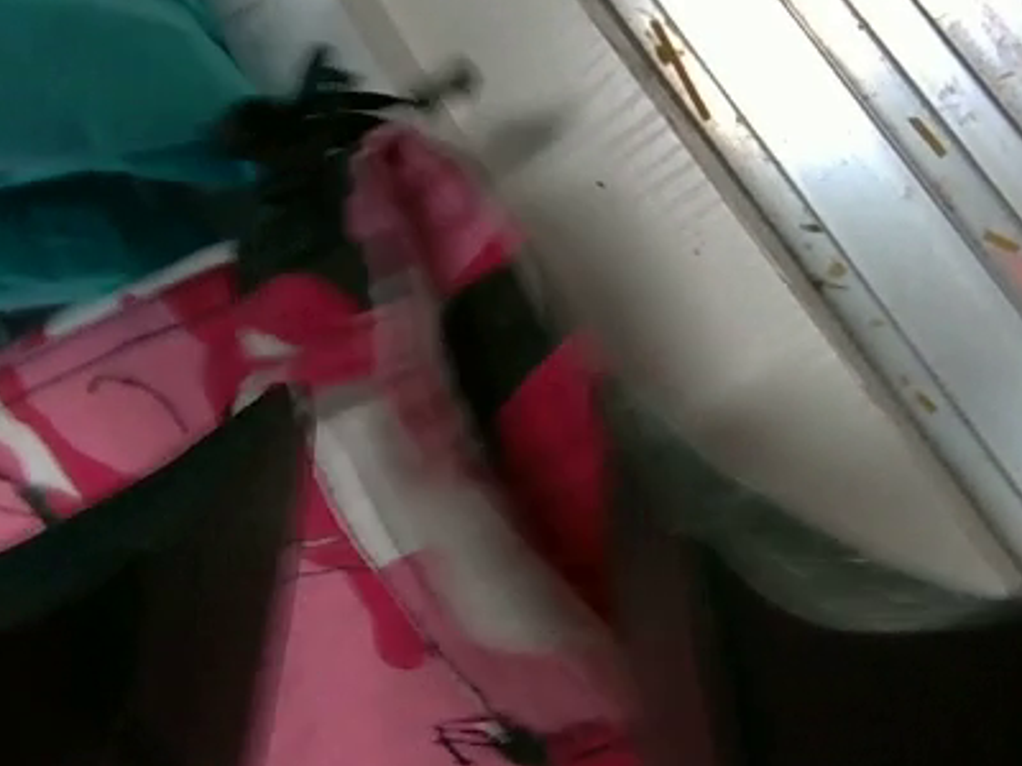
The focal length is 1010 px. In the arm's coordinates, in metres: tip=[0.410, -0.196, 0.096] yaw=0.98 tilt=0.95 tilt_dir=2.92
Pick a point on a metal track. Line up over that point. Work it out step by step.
Metal track: pixel (813, 111)
Where the gripper would land: (539, 377)
Offset right in the image ≈ 0.039 m
Offset up in the image ≈ 0.050 m
Image right, in the arm's axes = (cos(yaw), sin(yaw)) = (cos(0.98), sin(0.98)) = (0.557, 0.830)
Image up, in the arm's axes = (-sin(yaw), cos(yaw)) = (-0.830, 0.557)
Move = offset right × image right + offset up × image up = 0.039 × (0.557, 0.830) + 0.050 × (-0.830, 0.557) = (-0.020, 0.060) m
New position = tip + move = (0.410, -0.196) + (-0.020, 0.060) = (0.390, -0.136) m
Distance to move = √((-0.020)² + 0.060²) = 0.063 m
Lined up to begin with (within 0.02 m)? 0.063 ≥ 0.02, so no
